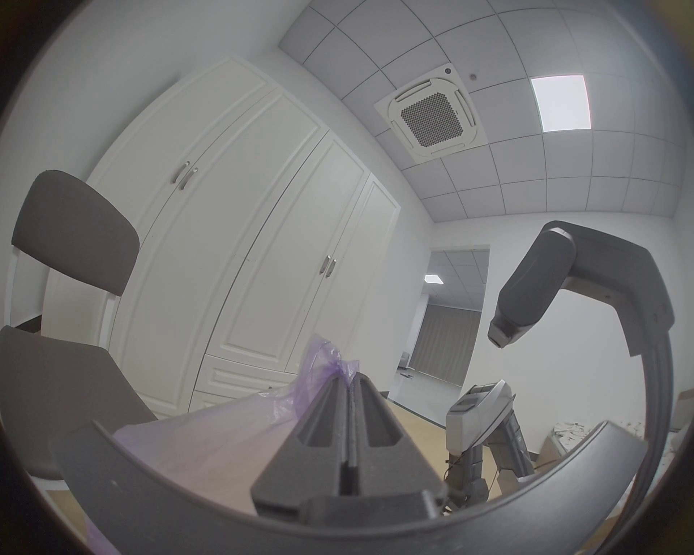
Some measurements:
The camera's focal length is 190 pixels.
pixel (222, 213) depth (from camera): 66 centimetres
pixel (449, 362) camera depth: 561 centimetres
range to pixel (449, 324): 616 centimetres
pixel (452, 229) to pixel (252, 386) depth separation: 197 centimetres
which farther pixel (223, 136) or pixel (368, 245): pixel (368, 245)
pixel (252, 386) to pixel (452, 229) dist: 319 centimetres
